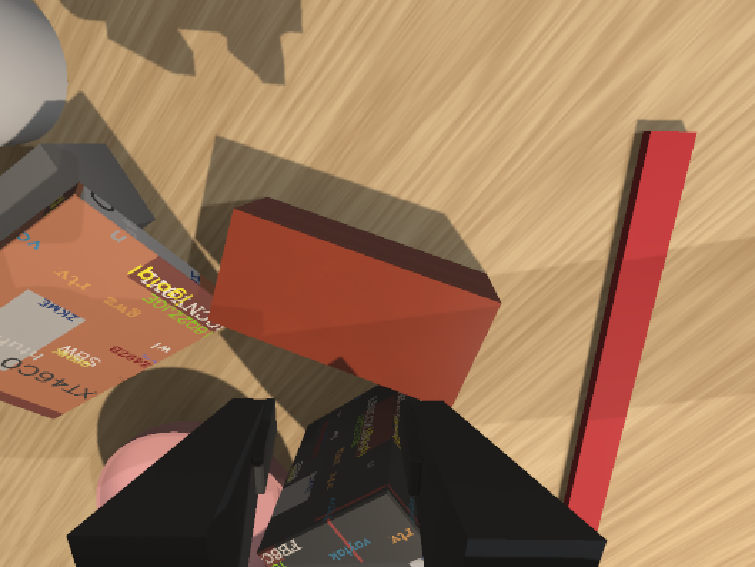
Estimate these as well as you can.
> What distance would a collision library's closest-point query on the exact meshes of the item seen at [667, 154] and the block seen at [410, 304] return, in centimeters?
5.4 centimeters
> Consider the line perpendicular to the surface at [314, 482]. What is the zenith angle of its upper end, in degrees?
90 degrees
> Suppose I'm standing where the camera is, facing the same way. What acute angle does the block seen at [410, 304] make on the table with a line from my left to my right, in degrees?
19 degrees
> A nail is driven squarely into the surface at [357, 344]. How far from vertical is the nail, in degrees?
0 degrees
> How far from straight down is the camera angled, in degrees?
17 degrees
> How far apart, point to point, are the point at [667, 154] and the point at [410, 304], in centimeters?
11.8 centimeters
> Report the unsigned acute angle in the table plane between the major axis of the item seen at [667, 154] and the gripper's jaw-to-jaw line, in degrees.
89 degrees
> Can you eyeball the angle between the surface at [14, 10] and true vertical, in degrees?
5 degrees
